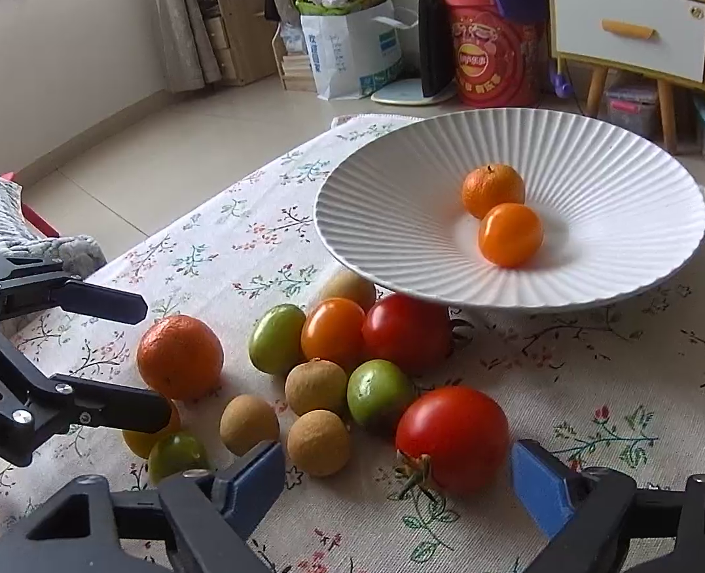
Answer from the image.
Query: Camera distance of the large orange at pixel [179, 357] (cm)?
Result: 21.1 cm, roughly.
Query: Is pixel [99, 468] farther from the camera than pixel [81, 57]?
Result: No.
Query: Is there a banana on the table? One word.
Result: No
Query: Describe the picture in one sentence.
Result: Black gripper fingers reach over a floral tablecloth holding tomatoes, an orange and other small round produce, next to a ridged white plate with two orange-coloured fruits on it.
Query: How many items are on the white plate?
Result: Two items
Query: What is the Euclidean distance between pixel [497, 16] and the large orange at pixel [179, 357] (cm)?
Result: It's about 123.3 cm.
